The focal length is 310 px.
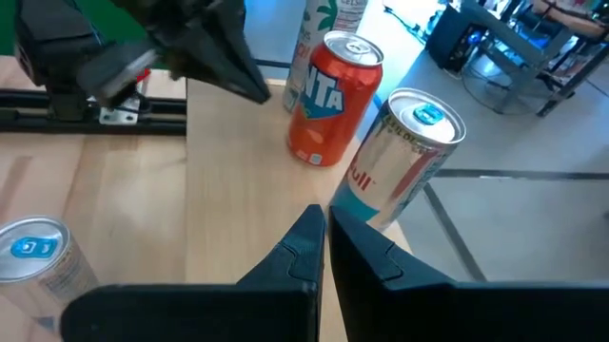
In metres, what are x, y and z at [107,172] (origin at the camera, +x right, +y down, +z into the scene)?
(-0.272, 0.006, 0.426)

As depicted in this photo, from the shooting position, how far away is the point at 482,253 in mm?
1622

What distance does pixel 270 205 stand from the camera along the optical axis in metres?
0.281

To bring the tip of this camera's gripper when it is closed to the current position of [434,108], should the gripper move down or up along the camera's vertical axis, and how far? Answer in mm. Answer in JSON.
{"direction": "up", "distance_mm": 57}

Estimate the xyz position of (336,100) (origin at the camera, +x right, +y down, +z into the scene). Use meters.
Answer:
(0.028, -0.058, 0.264)

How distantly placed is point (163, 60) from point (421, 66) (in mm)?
3232

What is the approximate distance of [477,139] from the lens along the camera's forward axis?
239.3 cm

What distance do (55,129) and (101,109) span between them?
0.213 ft

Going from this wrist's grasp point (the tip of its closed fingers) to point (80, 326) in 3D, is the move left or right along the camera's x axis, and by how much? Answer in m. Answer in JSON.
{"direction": "left", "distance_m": 0.036}

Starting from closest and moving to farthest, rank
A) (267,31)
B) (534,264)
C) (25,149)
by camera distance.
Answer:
1. (25,149)
2. (534,264)
3. (267,31)

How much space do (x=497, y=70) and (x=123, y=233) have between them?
3738 millimetres

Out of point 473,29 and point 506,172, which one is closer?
point 506,172

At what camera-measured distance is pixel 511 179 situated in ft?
7.040

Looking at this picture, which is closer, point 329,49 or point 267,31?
point 329,49

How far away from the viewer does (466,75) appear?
3.183m

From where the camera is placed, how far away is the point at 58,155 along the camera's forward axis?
424 millimetres

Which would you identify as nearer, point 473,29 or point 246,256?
point 246,256

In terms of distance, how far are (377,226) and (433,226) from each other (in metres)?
1.587

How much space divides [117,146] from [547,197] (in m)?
2.560

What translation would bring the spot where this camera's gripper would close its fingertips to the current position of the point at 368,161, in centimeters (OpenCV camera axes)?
(3.2, -2.3, 9.6)

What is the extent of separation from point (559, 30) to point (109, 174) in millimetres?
3274

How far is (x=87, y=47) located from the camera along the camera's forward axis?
0.379m

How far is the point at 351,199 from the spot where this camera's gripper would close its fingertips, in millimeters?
122

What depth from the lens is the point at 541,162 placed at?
2385mm

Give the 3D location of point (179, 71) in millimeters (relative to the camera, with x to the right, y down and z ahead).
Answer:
(-97, -75, 240)

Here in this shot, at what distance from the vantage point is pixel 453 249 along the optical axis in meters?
1.588

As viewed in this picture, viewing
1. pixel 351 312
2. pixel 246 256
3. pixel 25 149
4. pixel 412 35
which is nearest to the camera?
pixel 351 312
